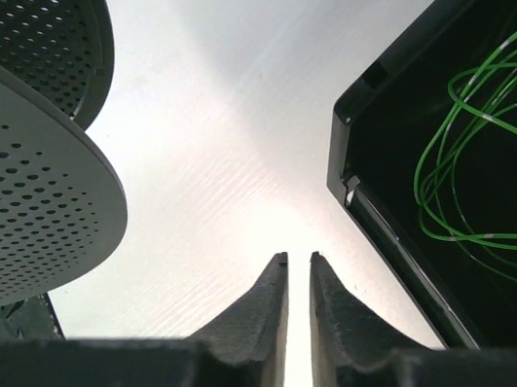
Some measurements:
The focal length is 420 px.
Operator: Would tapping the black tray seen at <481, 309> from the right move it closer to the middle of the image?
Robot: yes
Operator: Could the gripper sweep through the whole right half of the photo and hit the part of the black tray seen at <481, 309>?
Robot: yes
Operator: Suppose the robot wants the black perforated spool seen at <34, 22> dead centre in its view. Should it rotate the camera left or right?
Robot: left
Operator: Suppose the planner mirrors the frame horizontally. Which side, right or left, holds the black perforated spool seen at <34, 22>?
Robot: right
